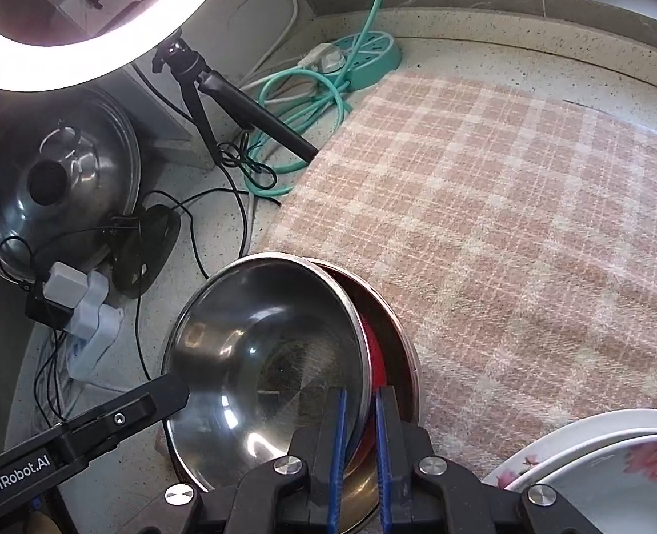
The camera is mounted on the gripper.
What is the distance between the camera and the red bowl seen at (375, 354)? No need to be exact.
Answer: 5 in
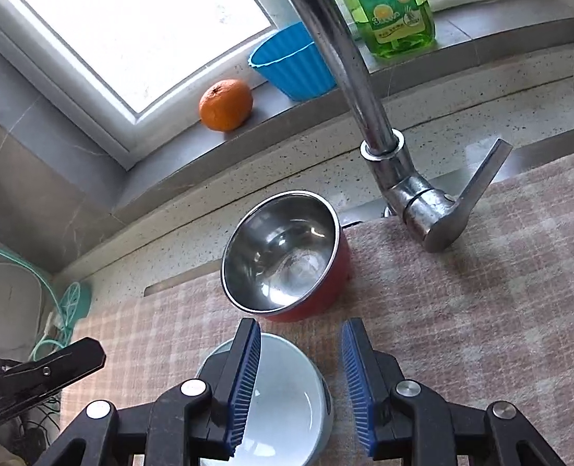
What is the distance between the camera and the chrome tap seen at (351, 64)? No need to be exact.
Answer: 7 in
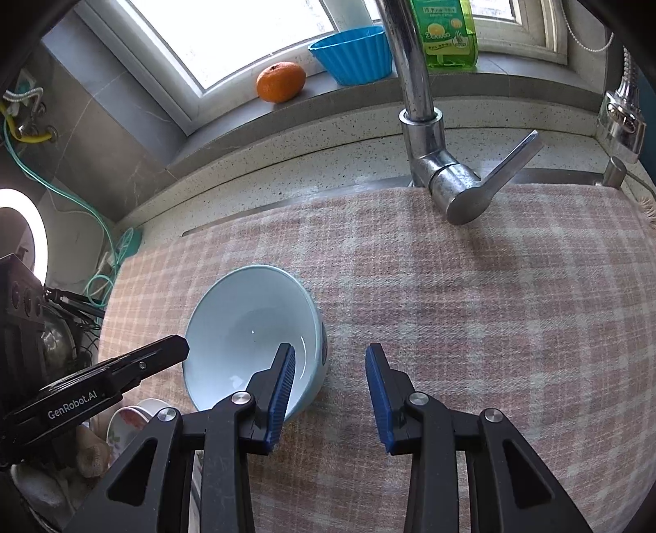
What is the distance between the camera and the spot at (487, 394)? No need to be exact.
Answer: 5 in
